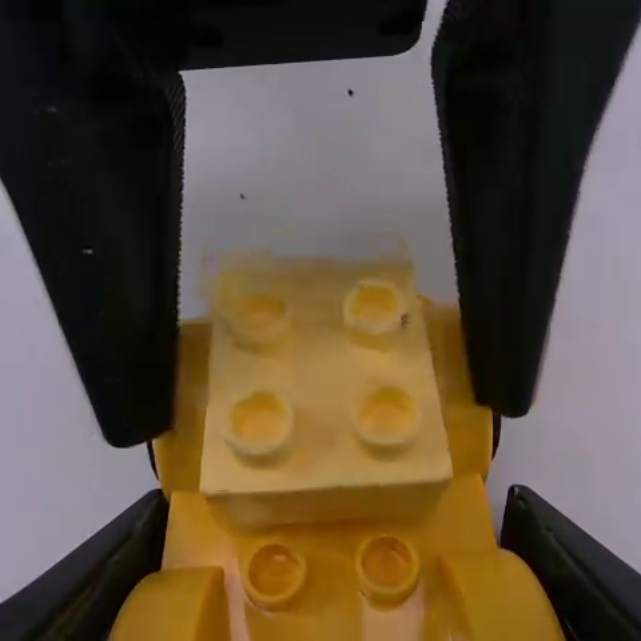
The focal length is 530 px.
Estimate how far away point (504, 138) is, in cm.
6.4
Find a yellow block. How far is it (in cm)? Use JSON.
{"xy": [365, 448], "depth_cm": 7.2}
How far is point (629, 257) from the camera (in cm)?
14.5
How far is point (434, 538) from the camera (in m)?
0.080
